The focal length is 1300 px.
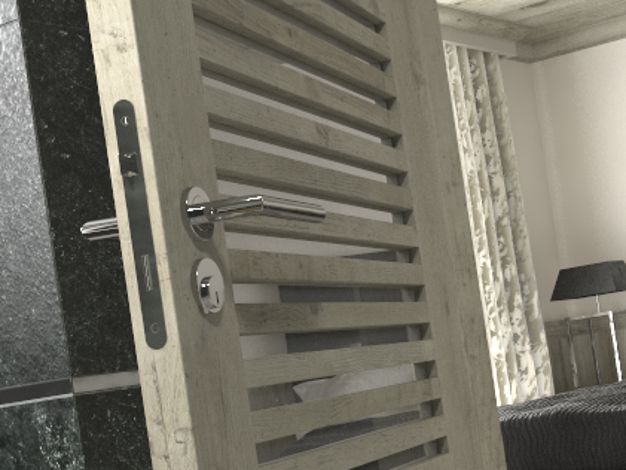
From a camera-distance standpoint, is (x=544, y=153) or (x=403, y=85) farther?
(x=544, y=153)

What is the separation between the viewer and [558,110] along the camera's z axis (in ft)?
25.2

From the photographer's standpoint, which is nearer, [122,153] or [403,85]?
[122,153]

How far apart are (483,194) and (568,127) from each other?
946mm

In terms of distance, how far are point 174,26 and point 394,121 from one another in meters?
0.74

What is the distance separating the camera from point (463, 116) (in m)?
6.99

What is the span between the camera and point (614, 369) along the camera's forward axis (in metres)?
7.43

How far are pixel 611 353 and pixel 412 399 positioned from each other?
5552 millimetres

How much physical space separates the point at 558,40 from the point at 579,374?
1.96 m

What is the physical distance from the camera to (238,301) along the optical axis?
65.7 inches

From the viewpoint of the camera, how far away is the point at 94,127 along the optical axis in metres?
2.25

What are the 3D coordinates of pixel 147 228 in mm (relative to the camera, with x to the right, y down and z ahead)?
(-168, -6, 1493)

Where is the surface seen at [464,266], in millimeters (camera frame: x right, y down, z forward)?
(284, 60, 2524)

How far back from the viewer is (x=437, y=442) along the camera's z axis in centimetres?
226

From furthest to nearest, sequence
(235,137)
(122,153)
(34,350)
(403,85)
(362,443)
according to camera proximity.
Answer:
1. (403,85)
2. (34,350)
3. (362,443)
4. (235,137)
5. (122,153)

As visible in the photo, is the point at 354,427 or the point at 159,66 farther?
the point at 354,427

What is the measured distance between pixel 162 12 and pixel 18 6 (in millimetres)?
678

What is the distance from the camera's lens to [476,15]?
22.7 ft

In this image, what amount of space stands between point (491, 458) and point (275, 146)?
3.00 feet

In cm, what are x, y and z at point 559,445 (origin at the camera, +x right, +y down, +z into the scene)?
(80, 71, 432)

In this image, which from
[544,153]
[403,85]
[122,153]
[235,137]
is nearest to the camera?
[122,153]

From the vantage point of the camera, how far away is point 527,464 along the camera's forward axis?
439 centimetres

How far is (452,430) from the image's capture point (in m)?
2.28
